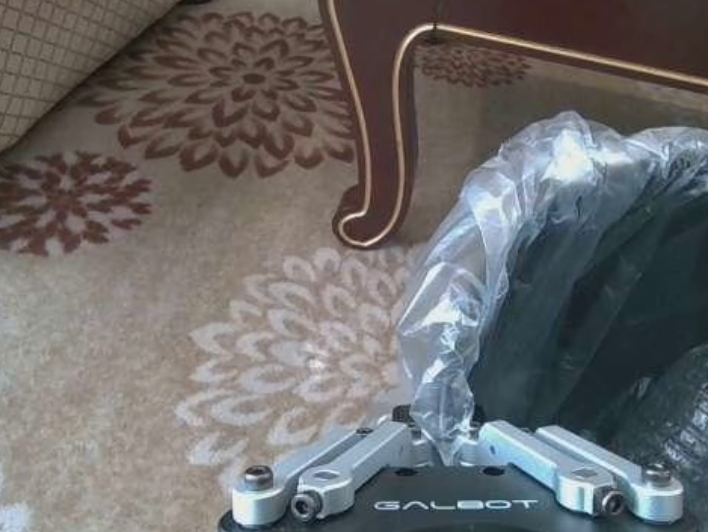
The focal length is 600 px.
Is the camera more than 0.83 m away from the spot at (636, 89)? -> Yes
